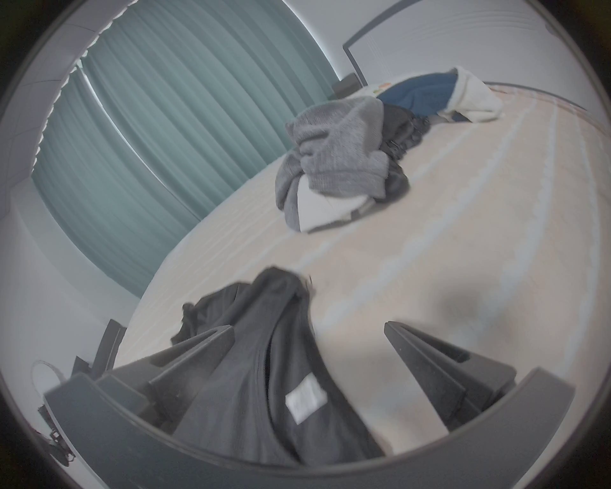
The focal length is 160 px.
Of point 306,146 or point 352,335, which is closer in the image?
point 352,335

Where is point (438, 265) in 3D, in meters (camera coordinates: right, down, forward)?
(0.103, 0.017, 0.106)

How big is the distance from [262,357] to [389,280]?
4.91 inches

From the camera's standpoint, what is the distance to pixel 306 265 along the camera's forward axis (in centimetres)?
18.6

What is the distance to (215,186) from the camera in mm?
1265

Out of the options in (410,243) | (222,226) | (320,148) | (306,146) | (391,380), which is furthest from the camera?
(222,226)

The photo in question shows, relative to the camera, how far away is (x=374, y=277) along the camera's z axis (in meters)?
0.133

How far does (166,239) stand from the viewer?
138.0 cm

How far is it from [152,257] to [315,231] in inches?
82.80

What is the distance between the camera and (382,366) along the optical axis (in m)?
0.086

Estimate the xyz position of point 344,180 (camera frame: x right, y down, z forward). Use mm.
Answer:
(40, -64, 157)

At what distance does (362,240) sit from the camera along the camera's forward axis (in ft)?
0.544

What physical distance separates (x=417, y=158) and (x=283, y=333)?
29.2 centimetres

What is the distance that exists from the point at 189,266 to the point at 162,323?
0.664 ft

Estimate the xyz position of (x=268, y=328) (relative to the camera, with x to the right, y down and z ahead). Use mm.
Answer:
(-34, 77, 140)

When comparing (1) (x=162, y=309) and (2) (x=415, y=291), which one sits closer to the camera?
(2) (x=415, y=291)

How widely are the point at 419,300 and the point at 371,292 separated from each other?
0.038 metres

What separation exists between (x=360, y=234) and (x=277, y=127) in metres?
1.370

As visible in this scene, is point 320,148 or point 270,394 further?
point 320,148

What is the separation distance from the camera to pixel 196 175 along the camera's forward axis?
1.171 metres

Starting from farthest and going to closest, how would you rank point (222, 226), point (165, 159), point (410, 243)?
point (165, 159)
point (222, 226)
point (410, 243)

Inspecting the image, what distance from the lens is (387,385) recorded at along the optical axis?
7.6 centimetres

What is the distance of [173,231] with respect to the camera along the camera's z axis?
53.70 inches
